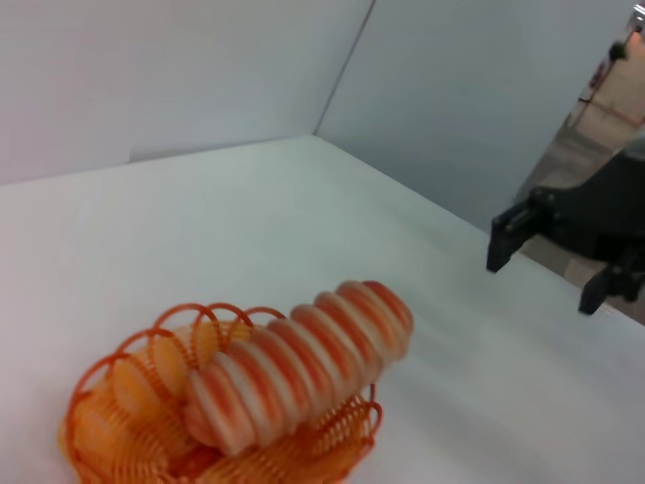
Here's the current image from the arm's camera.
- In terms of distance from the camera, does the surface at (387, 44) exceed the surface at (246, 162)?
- Yes.
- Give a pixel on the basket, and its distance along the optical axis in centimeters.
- (102, 434), 29.4 cm
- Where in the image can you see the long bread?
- (296, 363)
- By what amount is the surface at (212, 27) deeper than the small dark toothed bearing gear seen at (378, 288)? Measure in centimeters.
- I can't tell, because I don't see any small dark toothed bearing gear.
